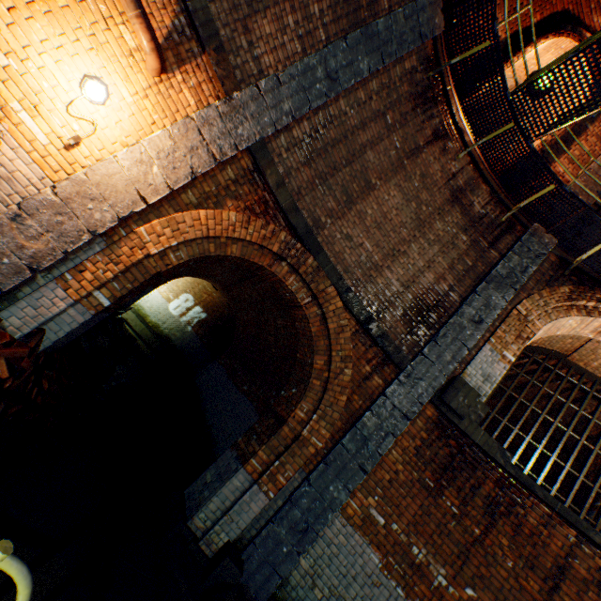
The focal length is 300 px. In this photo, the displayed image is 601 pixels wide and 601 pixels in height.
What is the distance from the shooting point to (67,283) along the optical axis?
3.82m

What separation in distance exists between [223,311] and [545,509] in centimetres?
1673

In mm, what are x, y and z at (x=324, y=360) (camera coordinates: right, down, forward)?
(442, 1101, 5551)

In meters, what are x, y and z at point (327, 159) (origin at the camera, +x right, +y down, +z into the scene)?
(0.50, -2.62, 5.58)

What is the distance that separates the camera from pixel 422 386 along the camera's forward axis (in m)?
5.59

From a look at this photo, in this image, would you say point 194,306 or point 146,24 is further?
point 194,306

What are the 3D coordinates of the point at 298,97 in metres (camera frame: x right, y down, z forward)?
(-0.04, -3.26, 4.82)

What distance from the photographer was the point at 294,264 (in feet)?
17.5

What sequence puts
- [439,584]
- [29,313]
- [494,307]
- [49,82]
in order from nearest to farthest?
[49,82] < [29,313] < [439,584] < [494,307]

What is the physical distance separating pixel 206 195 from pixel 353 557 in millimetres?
6062

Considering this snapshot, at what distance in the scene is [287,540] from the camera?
455 centimetres

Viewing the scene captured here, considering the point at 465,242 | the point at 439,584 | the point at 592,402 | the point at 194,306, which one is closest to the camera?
the point at 439,584

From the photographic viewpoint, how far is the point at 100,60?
136 inches

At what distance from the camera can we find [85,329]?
15.4ft

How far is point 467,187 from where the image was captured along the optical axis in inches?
283

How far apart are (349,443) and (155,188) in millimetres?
4939

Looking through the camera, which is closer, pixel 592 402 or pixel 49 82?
pixel 49 82

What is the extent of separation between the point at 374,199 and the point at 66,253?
5.26 meters

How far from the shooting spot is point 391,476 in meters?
5.18

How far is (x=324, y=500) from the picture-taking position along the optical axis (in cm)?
479

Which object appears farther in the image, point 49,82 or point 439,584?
point 439,584

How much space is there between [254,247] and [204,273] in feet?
29.1

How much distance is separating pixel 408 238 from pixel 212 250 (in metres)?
4.14
